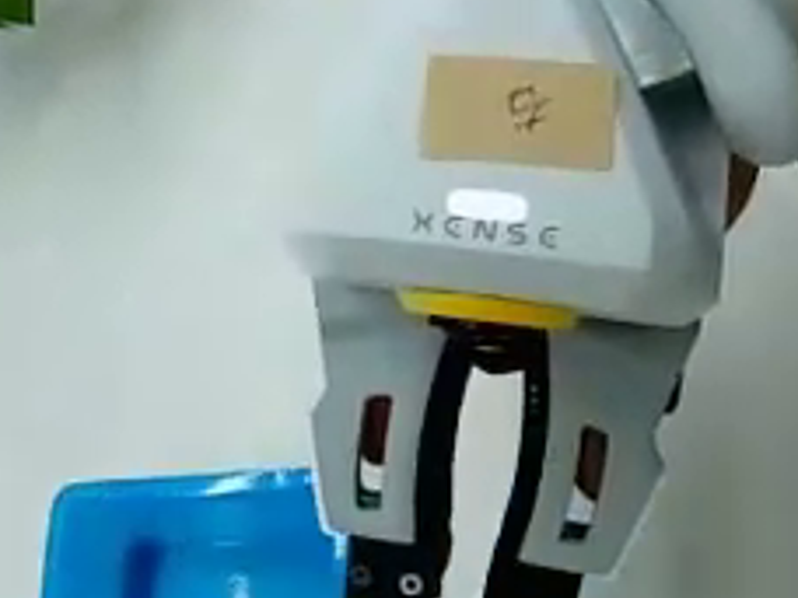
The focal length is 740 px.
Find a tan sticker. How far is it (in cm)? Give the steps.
Location: (544, 113)
Edges: (426, 105), (614, 119)
Size in pixels = √((614 − 426)² + (119 − 105)²) = 189 px
True size ≈ 2.5 cm
Distance = focal length × true size / size in pixels = 740 × 2.5 / 189 = 9.8 cm
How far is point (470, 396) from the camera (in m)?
0.325
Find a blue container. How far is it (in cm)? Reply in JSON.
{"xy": [155, 564], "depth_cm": 28.7}
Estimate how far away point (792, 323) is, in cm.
32.9
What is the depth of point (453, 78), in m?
0.096
